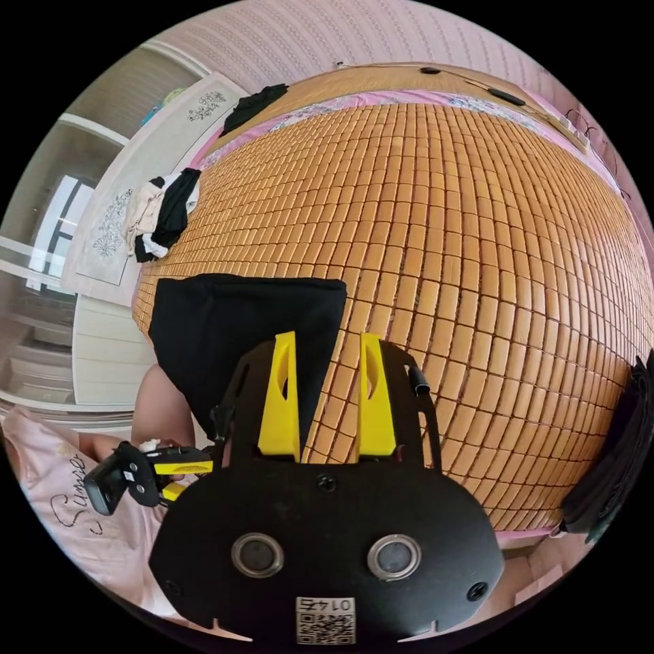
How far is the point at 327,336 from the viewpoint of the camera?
0.745ft

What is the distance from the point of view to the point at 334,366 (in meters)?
0.225
